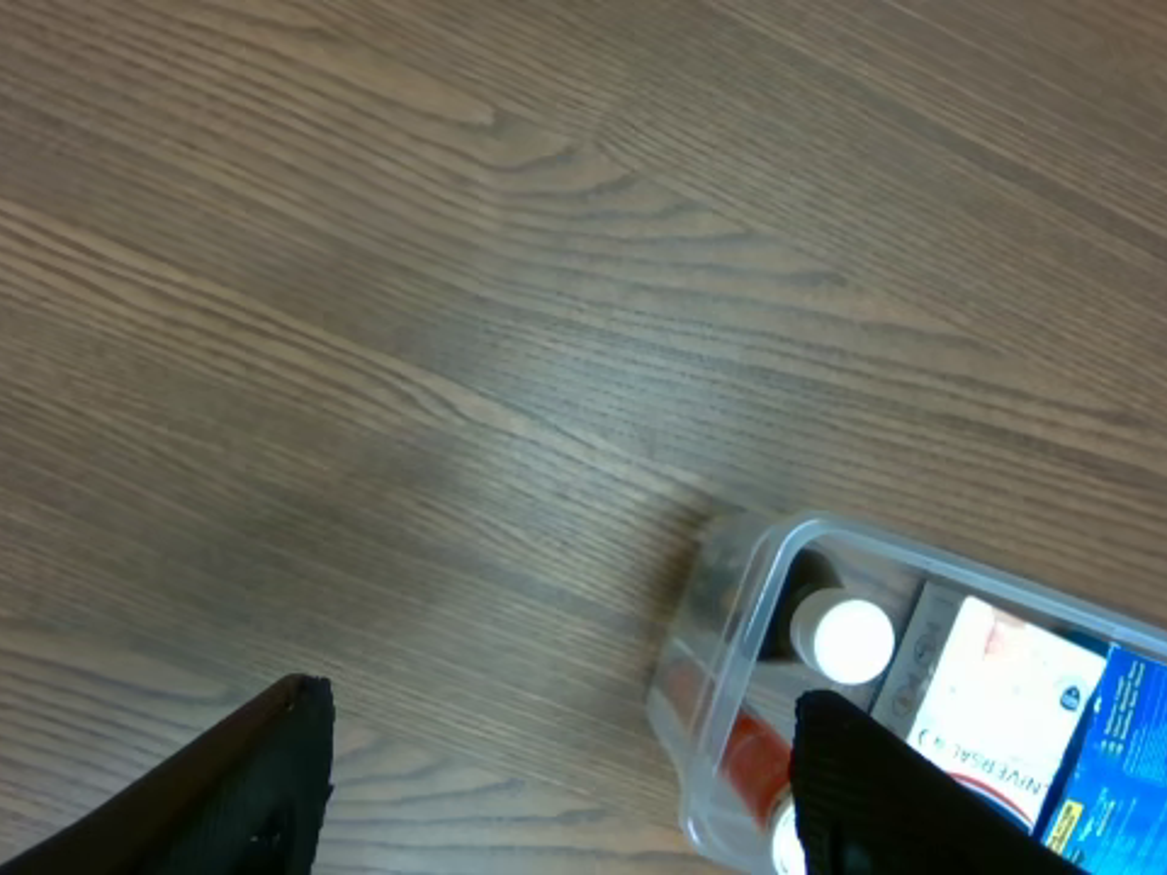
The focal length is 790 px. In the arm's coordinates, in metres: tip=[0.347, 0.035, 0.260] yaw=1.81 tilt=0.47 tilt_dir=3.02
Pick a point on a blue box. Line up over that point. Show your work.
Blue box: at (1122, 815)
Where the gripper would land: (453, 503)
Error right in the picture: about 0.321 m
Error up in the picture: about -0.149 m
Picture right, in the arm's axes = (cos(yaw), sin(yaw)) = (cos(1.81), sin(1.81)) = (-0.237, 0.972)
Picture up, in the arm's axes = (-sin(yaw), cos(yaw)) = (-0.972, -0.237)
Move = error right * picture right + error up * picture up = 0.321 * (-0.237, 0.972) + (-0.149) * (-0.972, -0.237) = (0.069, 0.347) m
Target = tip + move = (0.347, 0.035) + (0.069, 0.347) = (0.416, 0.382) m
Length of the move = sqrt(0.069^2 + 0.347^2) = 0.354 m
Lined up before moving (within 0.02 m)? 0.354 >= 0.02, so no
